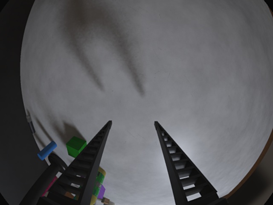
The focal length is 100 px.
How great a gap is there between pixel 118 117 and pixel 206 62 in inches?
7.34

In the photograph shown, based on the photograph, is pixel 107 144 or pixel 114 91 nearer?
pixel 114 91

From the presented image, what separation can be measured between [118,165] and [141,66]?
0.23 meters

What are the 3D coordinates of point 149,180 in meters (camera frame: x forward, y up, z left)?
(0.226, -0.221, -0.037)

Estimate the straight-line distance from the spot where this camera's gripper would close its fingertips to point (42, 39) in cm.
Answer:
30.3

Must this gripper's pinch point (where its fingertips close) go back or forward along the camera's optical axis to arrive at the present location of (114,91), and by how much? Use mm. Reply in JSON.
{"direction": "forward", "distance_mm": 27}

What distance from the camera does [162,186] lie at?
235mm

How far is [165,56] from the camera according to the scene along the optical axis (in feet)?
0.48

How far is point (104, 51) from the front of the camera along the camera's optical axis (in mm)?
150

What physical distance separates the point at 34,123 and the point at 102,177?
0.29 m

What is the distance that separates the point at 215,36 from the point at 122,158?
0.32 metres

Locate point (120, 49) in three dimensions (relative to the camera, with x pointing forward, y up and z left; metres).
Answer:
(0.148, 0.085, 0.026)

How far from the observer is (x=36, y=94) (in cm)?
18.4

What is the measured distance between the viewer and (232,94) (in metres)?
0.15

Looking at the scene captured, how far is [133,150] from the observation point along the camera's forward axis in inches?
7.75

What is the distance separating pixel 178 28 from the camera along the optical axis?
0.13 metres

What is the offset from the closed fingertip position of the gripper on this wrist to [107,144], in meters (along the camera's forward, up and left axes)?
(0.059, -0.062, 0.058)

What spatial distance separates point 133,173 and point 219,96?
0.885 feet

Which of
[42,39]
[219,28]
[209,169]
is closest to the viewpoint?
[219,28]

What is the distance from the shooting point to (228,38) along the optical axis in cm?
11.8

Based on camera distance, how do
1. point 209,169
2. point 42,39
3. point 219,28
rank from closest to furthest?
point 219,28
point 42,39
point 209,169

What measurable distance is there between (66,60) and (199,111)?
276mm

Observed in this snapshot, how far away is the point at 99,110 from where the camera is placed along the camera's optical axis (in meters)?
0.18

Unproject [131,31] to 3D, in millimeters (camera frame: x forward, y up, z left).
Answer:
(137, 117, 7)

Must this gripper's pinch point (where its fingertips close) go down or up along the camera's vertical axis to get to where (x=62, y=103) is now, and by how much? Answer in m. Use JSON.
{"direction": "up", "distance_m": 0.027}
